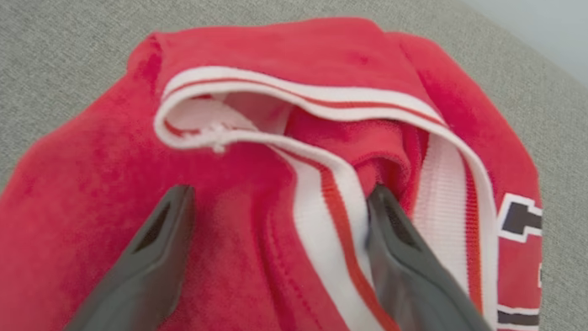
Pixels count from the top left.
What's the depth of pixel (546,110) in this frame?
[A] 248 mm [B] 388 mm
A
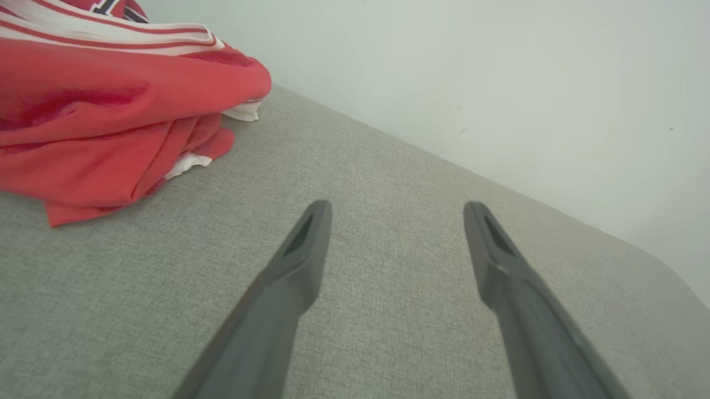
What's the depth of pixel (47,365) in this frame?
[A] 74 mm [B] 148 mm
B
